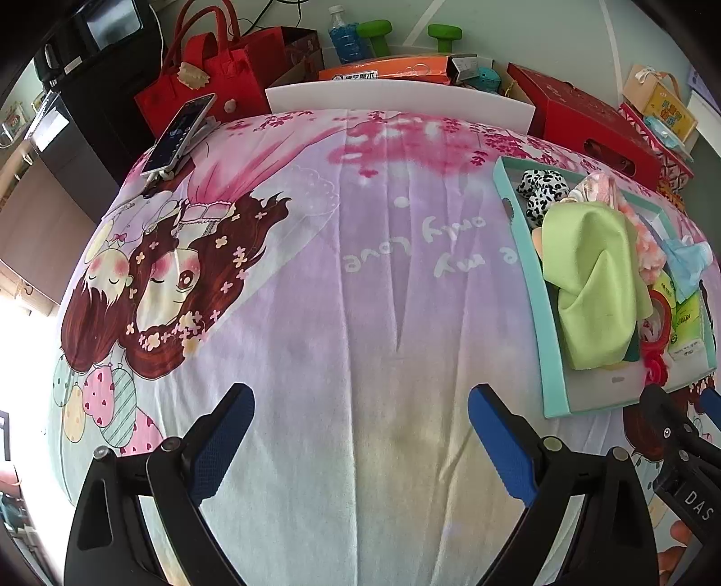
farther from camera (the white board @ column 397, row 102 vs the cartoon-print sheet @ column 360, row 315): white board
point column 516, row 112 depth estimate (metres): 0.271
point column 183, row 336 to the white board @ column 397, row 102 dist (metres): 0.388
shallower of point column 344, row 245 and point column 325, row 173: point column 344, row 245
closer to camera (point column 585, row 235 vs point column 484, row 173): point column 585, row 235
